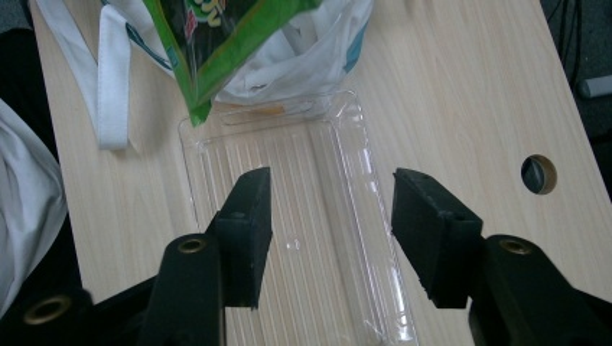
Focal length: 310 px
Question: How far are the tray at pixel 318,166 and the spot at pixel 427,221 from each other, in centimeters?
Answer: ~26.5 cm

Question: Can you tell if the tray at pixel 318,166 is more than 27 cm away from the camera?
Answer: yes

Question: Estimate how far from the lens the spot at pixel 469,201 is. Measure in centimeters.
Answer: ~36.2 cm

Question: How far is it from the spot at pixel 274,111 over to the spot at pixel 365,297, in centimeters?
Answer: ~21.9 cm

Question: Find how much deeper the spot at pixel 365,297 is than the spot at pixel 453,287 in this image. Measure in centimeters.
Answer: ~25.5 cm

